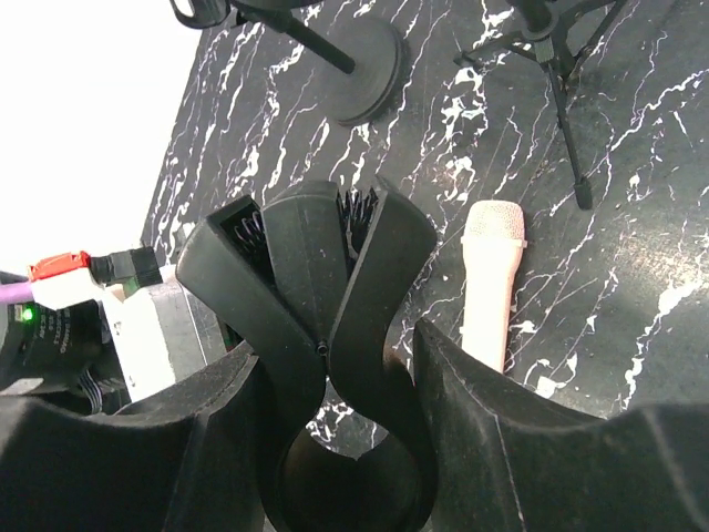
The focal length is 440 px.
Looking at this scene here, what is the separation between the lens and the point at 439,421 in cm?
10.1

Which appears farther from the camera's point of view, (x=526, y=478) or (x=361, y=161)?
(x=361, y=161)

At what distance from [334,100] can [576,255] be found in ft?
0.970

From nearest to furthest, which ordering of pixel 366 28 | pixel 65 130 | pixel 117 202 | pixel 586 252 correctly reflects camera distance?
1. pixel 586 252
2. pixel 366 28
3. pixel 65 130
4. pixel 117 202

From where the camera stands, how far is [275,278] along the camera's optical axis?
0.108 m

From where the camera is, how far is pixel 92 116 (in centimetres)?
67.8

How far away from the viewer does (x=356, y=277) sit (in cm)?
10.3

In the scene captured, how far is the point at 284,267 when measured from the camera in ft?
0.344

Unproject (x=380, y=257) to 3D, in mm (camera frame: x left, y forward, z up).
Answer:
(-6, 102, 3)

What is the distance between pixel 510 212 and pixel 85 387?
0.304 metres

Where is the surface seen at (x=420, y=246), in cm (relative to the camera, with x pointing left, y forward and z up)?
(-1.5, 10.3, 0.6)

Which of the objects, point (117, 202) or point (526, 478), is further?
point (117, 202)

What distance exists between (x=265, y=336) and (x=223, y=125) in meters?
0.598

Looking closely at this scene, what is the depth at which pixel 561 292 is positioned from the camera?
333mm

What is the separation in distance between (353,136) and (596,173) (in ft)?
0.810

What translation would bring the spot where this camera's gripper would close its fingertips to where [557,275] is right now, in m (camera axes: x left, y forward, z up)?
(-0.159, 0.186, 0.016)

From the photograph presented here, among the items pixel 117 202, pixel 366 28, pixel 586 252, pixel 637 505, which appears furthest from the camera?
pixel 117 202

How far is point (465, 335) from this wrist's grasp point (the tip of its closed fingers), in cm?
22.2

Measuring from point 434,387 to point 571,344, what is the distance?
0.266 m

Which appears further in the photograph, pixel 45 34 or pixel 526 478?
pixel 45 34

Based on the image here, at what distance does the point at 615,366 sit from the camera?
30.7 centimetres

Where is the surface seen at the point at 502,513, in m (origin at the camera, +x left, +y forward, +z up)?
(-0.022, 0.065, -0.036)

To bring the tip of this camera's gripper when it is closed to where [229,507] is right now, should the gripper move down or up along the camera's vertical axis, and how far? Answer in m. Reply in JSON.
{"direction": "down", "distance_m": 0.023}

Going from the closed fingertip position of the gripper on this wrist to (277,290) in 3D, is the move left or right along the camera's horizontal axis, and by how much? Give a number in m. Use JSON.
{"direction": "left", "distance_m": 0.018}

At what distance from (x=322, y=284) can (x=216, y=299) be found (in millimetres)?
25

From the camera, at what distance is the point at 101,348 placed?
9.10 inches

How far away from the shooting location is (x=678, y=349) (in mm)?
285
